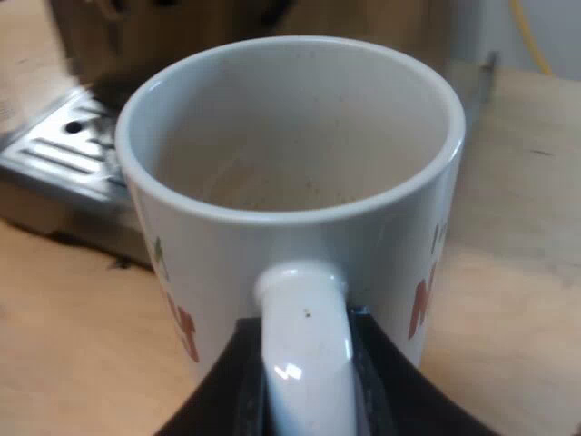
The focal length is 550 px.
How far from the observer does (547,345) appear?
0.358 m

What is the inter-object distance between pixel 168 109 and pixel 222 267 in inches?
2.13

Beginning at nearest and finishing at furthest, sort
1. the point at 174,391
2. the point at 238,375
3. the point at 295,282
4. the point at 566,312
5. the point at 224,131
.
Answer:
the point at 238,375, the point at 295,282, the point at 224,131, the point at 174,391, the point at 566,312

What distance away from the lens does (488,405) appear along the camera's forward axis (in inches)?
12.99

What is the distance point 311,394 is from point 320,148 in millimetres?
106

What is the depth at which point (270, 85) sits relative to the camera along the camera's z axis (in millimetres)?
165

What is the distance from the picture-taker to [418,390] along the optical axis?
0.259 ft

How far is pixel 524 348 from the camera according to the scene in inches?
14.04

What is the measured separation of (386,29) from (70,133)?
0.256m

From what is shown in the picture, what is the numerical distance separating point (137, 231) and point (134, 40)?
149mm

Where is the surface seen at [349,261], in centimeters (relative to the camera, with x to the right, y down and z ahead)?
(1.1, 0.7, 11.6)

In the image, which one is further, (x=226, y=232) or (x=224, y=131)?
(x=224, y=131)

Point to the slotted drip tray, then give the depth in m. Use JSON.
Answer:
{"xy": [64, 145], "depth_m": 0.422}

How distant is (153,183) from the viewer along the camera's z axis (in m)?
0.116

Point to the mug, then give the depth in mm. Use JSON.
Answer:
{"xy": [290, 163], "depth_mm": 183}

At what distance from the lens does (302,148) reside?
0.591 ft

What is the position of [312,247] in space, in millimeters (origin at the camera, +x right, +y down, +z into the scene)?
(3, 4, 110)

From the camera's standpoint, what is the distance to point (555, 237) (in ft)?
1.398

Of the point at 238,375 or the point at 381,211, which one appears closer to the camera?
the point at 238,375
